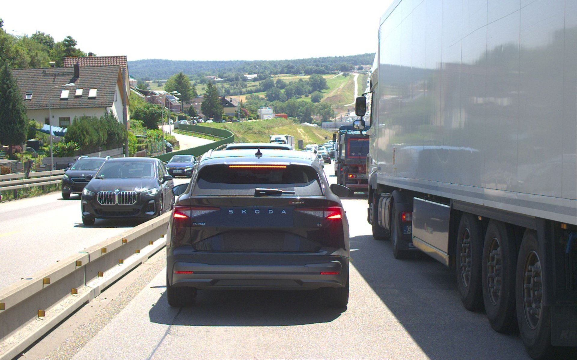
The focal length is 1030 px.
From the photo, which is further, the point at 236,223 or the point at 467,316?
the point at 467,316

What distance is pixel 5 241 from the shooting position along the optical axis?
19.5 metres

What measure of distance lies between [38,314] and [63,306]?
94cm

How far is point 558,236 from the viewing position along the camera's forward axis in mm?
6965

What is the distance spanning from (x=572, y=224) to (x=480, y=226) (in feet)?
11.1

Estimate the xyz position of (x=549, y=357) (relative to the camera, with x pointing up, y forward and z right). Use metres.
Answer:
(-1.25, 7.17, 1.83)

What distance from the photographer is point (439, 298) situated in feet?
37.5

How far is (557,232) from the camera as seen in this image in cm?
690

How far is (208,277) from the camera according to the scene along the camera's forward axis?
366 inches

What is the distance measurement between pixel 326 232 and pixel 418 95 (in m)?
3.69

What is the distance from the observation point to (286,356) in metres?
7.97

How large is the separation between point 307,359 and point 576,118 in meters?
2.83

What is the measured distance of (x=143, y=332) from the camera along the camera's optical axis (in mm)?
9097

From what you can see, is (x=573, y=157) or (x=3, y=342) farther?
(x=3, y=342)

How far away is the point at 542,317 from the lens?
7.67m

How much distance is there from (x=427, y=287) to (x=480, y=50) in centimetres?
362

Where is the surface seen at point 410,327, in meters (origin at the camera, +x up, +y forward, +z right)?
(-1.35, 9.30, 1.12)

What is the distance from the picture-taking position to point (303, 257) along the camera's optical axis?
9.39m

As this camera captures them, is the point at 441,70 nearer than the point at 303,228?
No

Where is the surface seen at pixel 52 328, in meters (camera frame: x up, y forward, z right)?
(-1.27, 8.63, -1.96)

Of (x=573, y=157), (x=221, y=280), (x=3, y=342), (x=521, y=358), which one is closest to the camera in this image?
(x=573, y=157)

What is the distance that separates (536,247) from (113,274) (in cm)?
527

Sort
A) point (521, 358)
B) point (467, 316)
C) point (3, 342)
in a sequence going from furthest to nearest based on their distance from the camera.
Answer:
point (467, 316) → point (521, 358) → point (3, 342)
